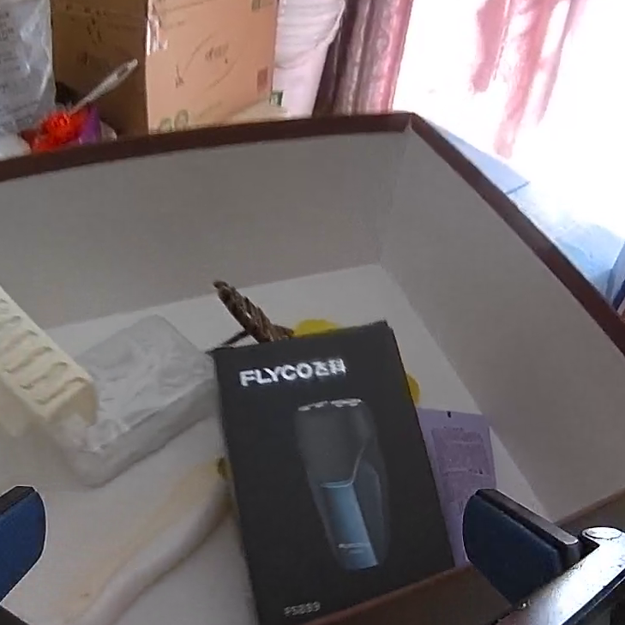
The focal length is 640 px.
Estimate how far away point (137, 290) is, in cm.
37.5
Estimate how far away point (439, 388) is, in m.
0.360
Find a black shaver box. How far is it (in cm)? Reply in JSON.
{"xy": [339, 515], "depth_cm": 23.7}
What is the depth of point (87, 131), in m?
0.980
